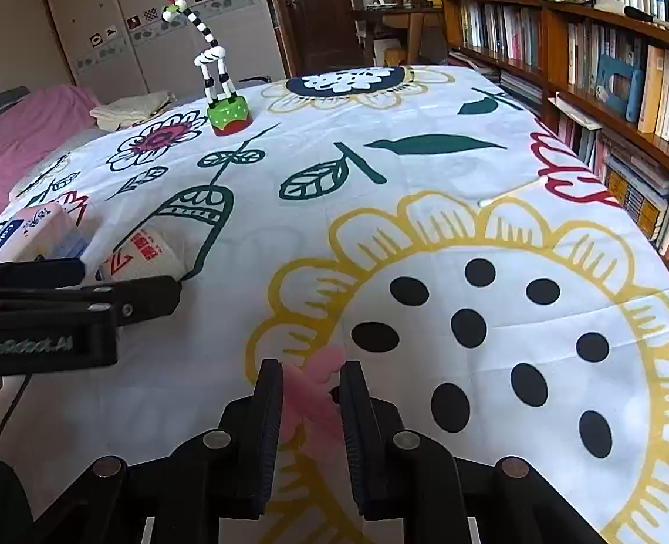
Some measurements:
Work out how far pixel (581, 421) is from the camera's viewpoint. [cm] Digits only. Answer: 11.0
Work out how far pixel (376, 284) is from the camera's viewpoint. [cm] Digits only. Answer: 17.8
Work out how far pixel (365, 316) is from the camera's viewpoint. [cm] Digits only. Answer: 16.6
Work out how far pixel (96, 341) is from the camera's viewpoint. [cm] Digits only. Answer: 9.3
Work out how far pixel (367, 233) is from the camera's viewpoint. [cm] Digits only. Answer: 20.7
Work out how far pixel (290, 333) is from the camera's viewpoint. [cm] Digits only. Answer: 16.5
